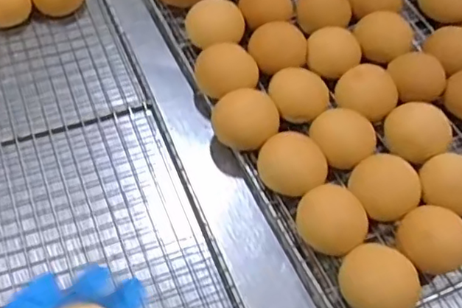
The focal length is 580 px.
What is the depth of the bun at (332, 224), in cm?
63.4
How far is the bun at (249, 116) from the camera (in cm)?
70.3
